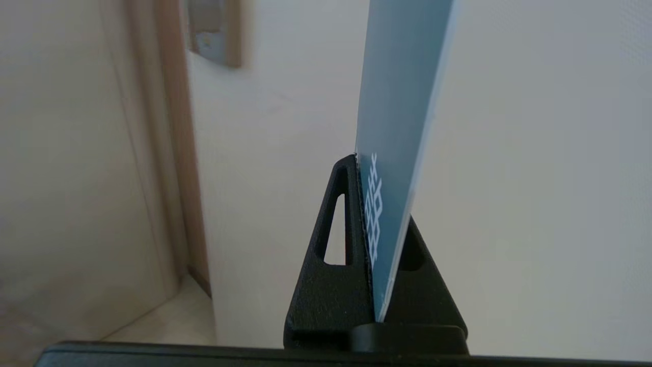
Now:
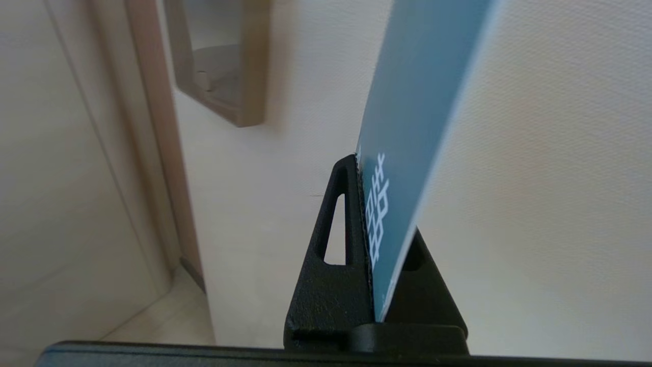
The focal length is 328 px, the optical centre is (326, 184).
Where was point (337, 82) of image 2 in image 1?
[271, 22]
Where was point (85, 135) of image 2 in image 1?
[120, 135]
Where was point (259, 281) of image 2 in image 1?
[245, 214]
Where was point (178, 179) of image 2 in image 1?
[189, 181]
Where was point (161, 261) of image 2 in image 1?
[171, 263]
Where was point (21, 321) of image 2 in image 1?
[50, 298]
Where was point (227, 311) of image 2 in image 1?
[223, 271]
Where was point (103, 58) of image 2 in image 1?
[138, 76]
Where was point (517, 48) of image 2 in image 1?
out of view
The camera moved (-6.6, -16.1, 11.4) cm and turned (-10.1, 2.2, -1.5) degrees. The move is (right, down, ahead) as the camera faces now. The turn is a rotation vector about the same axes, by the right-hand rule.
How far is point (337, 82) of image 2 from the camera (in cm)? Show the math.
Match in image 1: (271, 22)
Lens distortion: small
With the camera's turn undone = (271, 22) rotated by (10.1, -2.2, 1.5) degrees = (256, -61)
Disparity in y = -61 - 82 = -143 px
Pixels from centre = -61 - 184 = -245 px
Depth = (focal length * move down - pixels from centre * move ahead) / disparity = (328 * (-16.1) - (-245) * 11.4) / (-143) = (-5280.8 - (-2793)) / (-143) = -2487.8 / (-143) = 17.4 cm
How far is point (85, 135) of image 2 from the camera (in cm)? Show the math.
Match in image 1: (120, 135)
Lens distortion: small
With the camera's turn undone = (120, 135) rotated by (10.1, -2.2, 1.5) degrees = (94, 65)
Disparity in y = 65 - 135 = -70 px
Pixels from centre = 65 - 184 = -119 px
Depth = (focal length * move down - pixels from centre * move ahead) / disparity = (328 * (-16.1) - (-119) * 11.4) / (-70) = (-5280.8 - (-1356.6)) / (-70) = -3924.2 / (-70) = 56.1 cm
